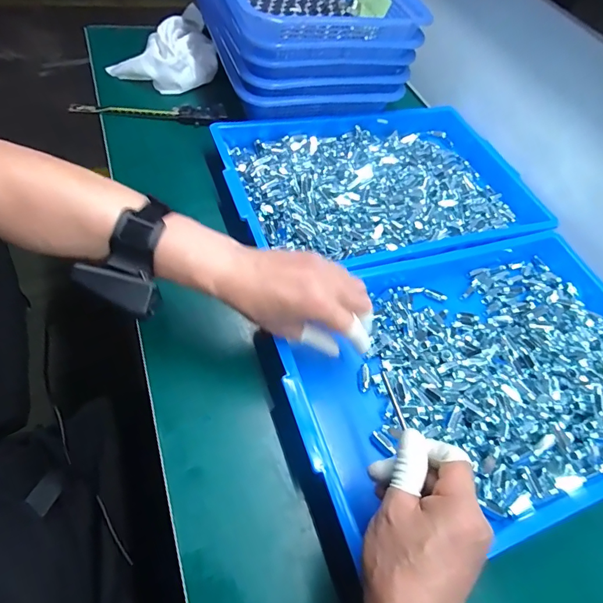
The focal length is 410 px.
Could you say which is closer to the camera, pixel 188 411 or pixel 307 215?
pixel 188 411

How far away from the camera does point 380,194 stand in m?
0.56

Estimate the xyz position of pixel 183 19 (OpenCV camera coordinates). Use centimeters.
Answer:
(-20.8, -49.6, 71.9)

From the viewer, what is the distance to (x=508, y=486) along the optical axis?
0.37 metres

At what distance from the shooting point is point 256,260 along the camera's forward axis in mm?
360

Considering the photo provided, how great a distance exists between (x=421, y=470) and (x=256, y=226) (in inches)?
12.75

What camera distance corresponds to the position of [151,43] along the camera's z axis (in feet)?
2.17

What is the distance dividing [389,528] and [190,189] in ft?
1.78

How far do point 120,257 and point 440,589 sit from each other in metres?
0.33

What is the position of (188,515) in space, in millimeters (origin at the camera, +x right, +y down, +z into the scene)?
(-94, 178, 340)

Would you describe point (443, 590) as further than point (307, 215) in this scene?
No

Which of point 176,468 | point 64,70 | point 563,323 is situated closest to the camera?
point 176,468

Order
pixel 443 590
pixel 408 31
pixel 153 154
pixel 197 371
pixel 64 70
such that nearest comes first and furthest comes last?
pixel 443 590 → pixel 197 371 → pixel 408 31 → pixel 153 154 → pixel 64 70

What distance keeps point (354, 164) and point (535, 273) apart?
289mm

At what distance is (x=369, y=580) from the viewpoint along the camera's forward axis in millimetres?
256

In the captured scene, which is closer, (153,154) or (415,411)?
(415,411)

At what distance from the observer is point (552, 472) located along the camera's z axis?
0.39 metres

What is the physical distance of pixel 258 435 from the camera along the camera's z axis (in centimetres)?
38.3

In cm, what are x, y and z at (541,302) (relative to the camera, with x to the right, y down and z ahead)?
(29.3, 0.1, 50.0)

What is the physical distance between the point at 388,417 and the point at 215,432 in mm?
167

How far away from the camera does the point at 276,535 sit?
0.34 meters

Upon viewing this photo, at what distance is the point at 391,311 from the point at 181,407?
250 mm

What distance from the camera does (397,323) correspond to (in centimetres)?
45.3
